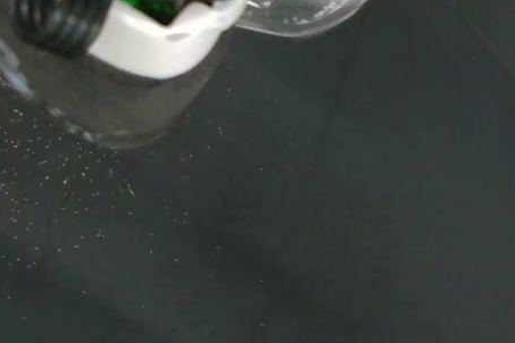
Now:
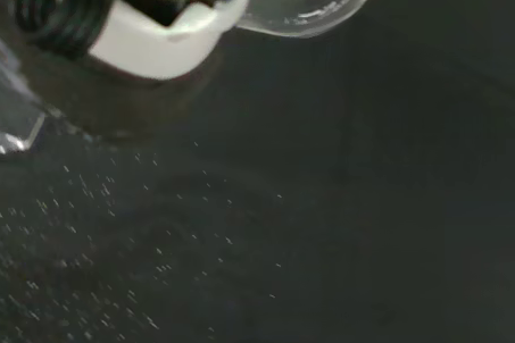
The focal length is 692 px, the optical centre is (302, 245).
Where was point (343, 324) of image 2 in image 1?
[305, 243]
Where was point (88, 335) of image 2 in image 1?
[65, 182]
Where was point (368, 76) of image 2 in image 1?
[382, 5]
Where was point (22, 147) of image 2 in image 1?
out of view
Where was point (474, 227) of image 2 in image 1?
[437, 186]
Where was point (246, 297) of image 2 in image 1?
[223, 190]
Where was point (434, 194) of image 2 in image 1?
[411, 144]
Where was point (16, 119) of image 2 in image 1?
out of view
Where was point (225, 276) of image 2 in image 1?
[209, 163]
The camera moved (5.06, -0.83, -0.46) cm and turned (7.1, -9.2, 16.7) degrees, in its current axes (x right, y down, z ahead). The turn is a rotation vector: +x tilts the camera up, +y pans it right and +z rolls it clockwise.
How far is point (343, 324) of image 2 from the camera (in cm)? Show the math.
Same point in image 1: (305, 243)
Lens distortion: small
Corrected for the turn = (305, 243) rotated by (-7.1, 9.2, -16.7) degrees = (428, 312)
Shift in x = 428 − 343 = 85 px
Pixels from centre = 428 − 302 = 126 px
Depth = (focal length × move right − pixels from centre × move ahead) / shift = (692 × 5.06 − 126 × (-0.46)) / 85 = (3501.52 − (-57.96)) / 85 = 3559.48 / 85 = 41.9 cm
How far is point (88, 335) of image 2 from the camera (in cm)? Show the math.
Same point in image 1: (65, 182)
Lens distortion: small
Corrected for the turn = (65, 182) rotated by (-7.1, 9.2, -16.7) degrees = (186, 320)
Shift in x = 186 − 88 = 98 px
Pixels from centre = 186 − 302 = -116 px
Depth = (focal length × move right − pixels from centre × move ahead) / shift = (692 × 5.06 − (-116) × (-0.46)) / 98 = (3501.52 − 53.36) / 98 = 3448.16 / 98 = 35.2 cm
